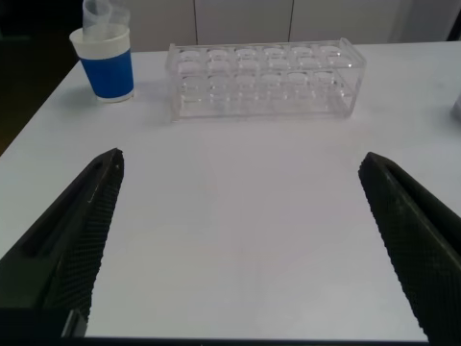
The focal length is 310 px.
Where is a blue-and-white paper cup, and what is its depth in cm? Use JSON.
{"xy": [104, 56], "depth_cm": 40.2}
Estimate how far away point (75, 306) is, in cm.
7.7
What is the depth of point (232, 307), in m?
0.23
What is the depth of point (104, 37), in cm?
39.0
